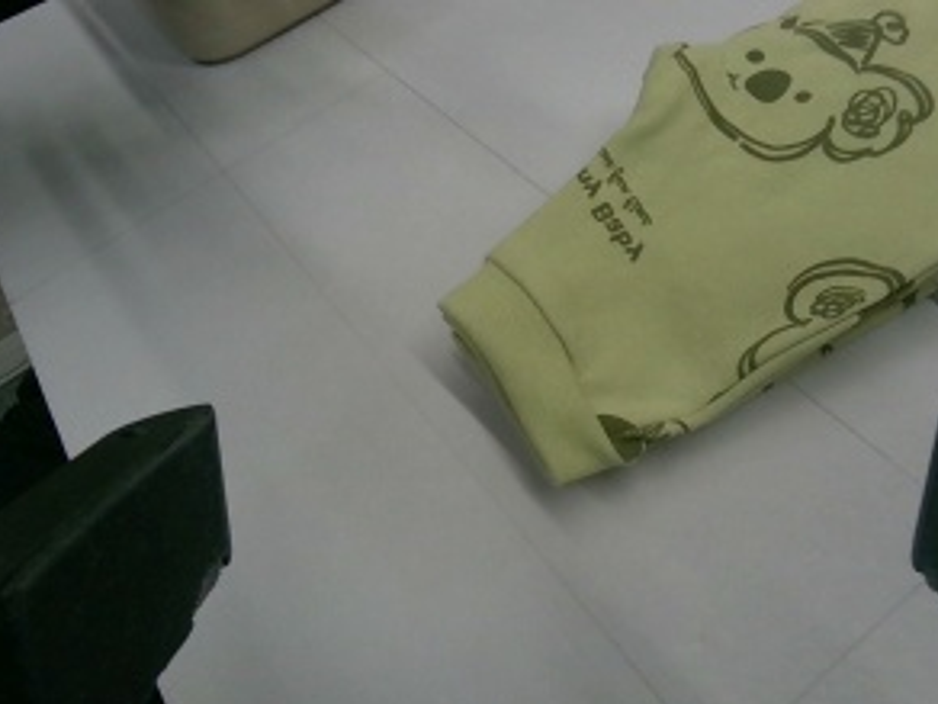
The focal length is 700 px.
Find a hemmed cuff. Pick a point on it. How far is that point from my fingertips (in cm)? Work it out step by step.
Where the fingertips would meet: pixel (558, 425), depth ≈ 11.2 cm
Hemmed cuff: pixel (505, 335), depth ≈ 20.2 cm
Ahead = object depth - fingertip depth = 20.2 - 11.2 = 9.0 cm
Right of the fingertips ≈ -0.8 cm
Down from the fingertips ≈ -2.1 cm
Straight-line distance = √(ahead² + right² + down²) = √(9.0² + (-0.8)² + (-2.1)²) = 9.3 cm
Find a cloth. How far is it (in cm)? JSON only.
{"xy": [843, 143], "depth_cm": 22.1}
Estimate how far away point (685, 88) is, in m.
0.233
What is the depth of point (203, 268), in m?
0.287
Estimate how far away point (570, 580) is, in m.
0.194
